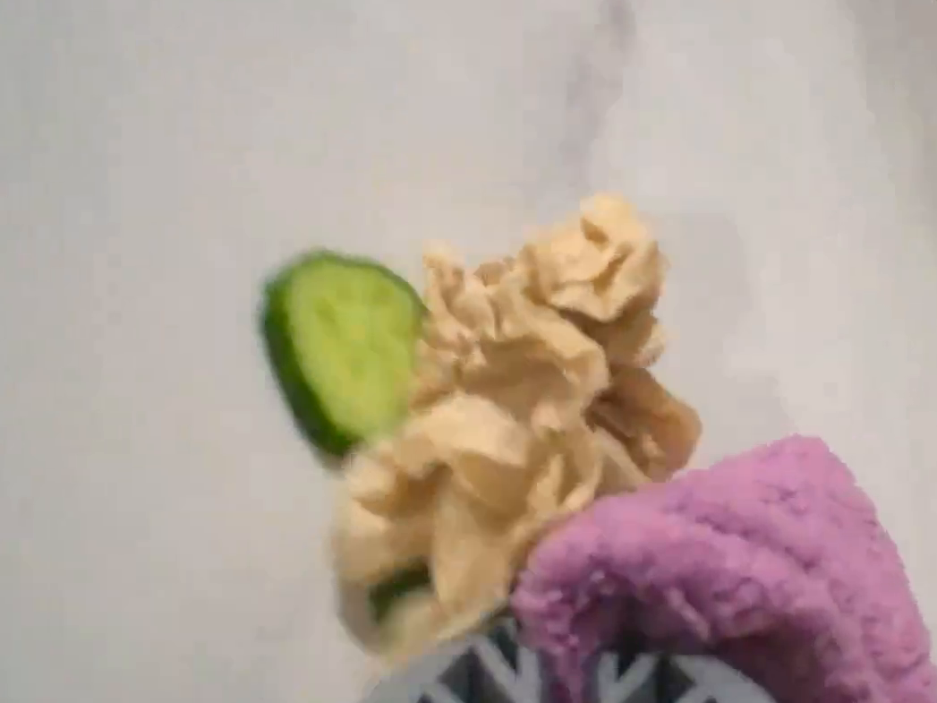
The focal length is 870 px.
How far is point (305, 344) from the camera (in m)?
0.11
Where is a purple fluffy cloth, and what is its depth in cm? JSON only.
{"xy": [753, 570], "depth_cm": 10.4}
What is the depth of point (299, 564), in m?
0.10
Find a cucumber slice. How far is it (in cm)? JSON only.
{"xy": [343, 348], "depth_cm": 11.8}
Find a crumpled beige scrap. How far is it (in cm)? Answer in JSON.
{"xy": [524, 410], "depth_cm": 11.7}
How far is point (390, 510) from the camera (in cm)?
11.4
